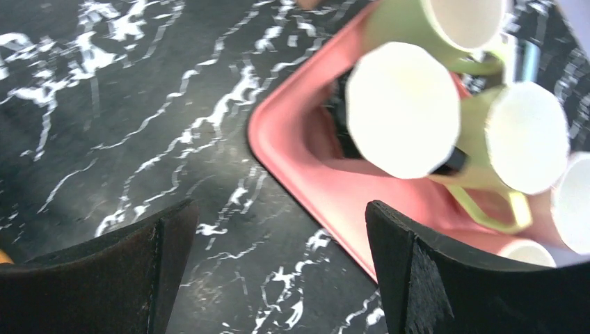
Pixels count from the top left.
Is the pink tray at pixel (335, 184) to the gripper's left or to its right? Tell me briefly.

To center on the pink tray at pixel (335, 184), the arm must translate right.

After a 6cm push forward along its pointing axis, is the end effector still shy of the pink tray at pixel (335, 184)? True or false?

true

